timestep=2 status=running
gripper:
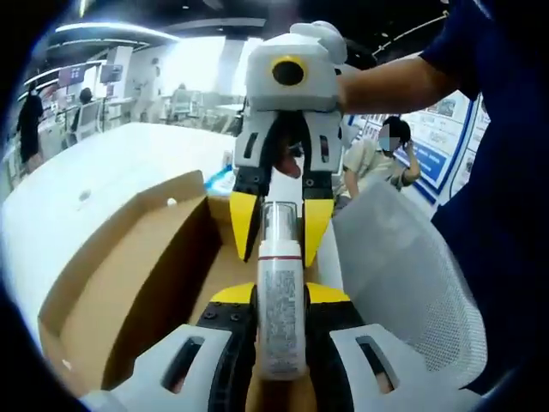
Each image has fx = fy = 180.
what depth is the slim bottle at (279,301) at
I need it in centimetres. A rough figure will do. 9 cm
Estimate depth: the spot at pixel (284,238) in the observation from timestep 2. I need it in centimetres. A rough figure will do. 11 cm
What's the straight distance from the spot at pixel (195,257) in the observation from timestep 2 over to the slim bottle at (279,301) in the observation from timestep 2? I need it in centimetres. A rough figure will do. 17 cm
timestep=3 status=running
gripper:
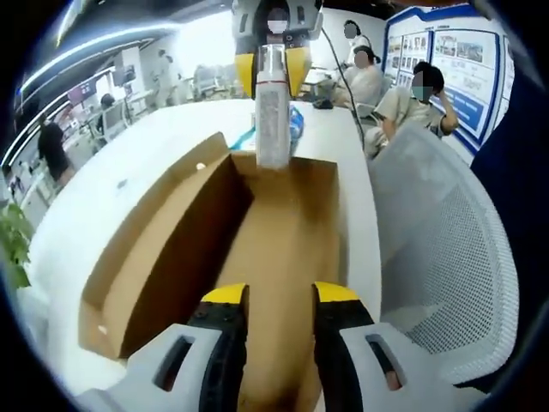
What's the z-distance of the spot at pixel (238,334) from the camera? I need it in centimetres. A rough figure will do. 6 cm
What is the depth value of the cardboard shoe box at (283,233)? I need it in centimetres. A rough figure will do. 26 cm
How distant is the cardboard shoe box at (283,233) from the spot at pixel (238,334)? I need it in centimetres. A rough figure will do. 20 cm
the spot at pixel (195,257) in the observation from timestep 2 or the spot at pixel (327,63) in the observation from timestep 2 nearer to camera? the spot at pixel (327,63) in the observation from timestep 2
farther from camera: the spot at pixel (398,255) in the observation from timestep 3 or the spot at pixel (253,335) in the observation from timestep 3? the spot at pixel (398,255) in the observation from timestep 3
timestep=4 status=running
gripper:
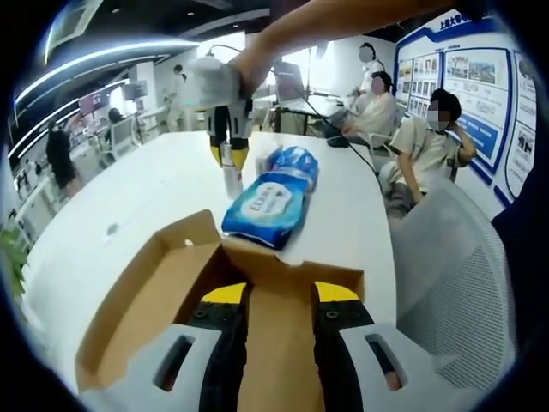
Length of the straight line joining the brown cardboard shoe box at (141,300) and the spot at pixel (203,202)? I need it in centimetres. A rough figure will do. 25 cm
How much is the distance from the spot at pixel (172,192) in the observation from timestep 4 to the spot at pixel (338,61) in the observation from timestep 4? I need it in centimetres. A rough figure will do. 404 cm
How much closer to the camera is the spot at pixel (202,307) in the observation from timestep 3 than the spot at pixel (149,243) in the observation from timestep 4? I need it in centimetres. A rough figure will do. 16 cm
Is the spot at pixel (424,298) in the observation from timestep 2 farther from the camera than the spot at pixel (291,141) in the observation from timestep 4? nope
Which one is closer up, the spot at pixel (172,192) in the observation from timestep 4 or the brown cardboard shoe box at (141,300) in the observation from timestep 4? the brown cardboard shoe box at (141,300) in the observation from timestep 4
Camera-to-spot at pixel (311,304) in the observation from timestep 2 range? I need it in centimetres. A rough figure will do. 8 cm
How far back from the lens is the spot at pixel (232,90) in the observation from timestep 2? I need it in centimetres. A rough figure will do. 388 cm
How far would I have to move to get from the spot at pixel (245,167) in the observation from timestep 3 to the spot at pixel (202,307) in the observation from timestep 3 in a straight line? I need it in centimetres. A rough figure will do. 21 cm
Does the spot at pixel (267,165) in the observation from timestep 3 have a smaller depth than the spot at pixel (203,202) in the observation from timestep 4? yep
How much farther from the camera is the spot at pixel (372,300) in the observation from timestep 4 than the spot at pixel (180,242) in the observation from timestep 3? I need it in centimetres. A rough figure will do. 5 cm
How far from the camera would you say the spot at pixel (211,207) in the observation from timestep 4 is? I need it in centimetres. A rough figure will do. 37 cm
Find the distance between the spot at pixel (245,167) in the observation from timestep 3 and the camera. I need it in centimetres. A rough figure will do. 26 cm
